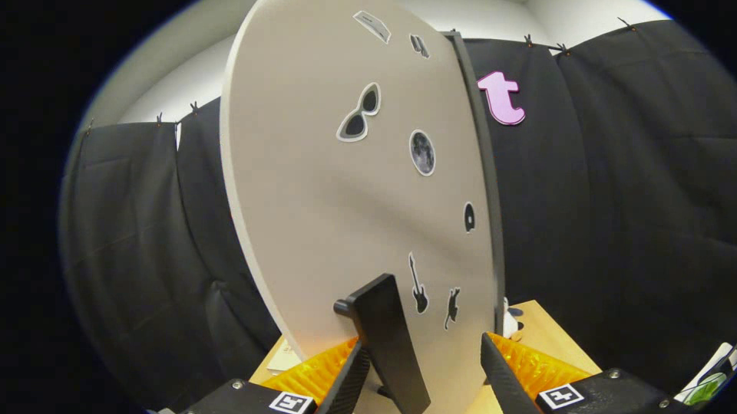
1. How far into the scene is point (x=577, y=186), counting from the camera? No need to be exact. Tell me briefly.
The photo places point (x=577, y=186) at a depth of 0.75 m.
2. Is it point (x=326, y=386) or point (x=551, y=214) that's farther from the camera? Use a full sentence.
Of point (x=326, y=386) and point (x=551, y=214), the more distant from the viewpoint is point (x=551, y=214).
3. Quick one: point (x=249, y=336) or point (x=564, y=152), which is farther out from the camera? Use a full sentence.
Given point (x=564, y=152) and point (x=249, y=336), the farther one from the lens is point (x=249, y=336).
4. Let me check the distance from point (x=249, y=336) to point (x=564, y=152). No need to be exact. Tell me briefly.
Between point (x=249, y=336) and point (x=564, y=152), the distance is 1.62 m.
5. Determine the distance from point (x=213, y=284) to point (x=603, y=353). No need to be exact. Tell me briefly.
Going straight from point (x=213, y=284) to point (x=603, y=353) covers 1.85 m.
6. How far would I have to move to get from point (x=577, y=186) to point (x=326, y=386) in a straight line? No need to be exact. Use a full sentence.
Measured in 3D, the distance from point (x=577, y=186) to point (x=326, y=386) is 1.10 m.
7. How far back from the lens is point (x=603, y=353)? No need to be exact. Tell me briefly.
The distance from the camera to point (x=603, y=353) is 0.56 m.
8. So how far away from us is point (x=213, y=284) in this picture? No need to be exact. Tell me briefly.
The z-distance from the camera to point (x=213, y=284) is 0.90 m.
